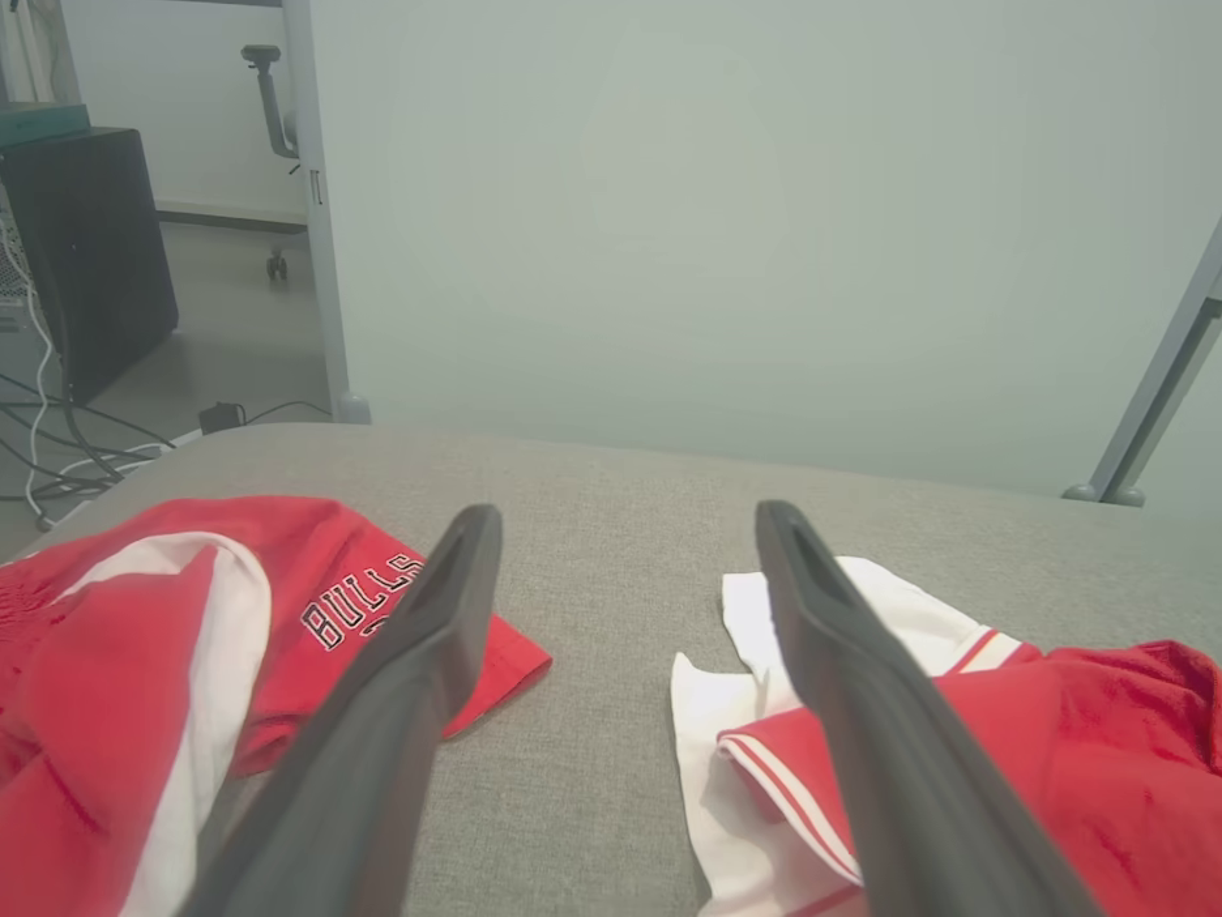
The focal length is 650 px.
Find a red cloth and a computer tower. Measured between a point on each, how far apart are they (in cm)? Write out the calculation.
Red cloth: at (1188, 801), depth ≈ 22.5 cm
Computer tower: at (68, 190), depth ≈ 117.3 cm
Difference across the image ≈ 145.0 cm
Depth difference = 117.3 − 22.5 = 94.8 cm
Distance = √(difference across the image² + depth difference²) = √(145.0² + 94.8²) = 173.2 cm
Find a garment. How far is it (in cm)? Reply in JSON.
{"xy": [161, 640], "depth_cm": 21.2}
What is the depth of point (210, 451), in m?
0.477
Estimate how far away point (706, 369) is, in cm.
78.7
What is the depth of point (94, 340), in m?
1.295
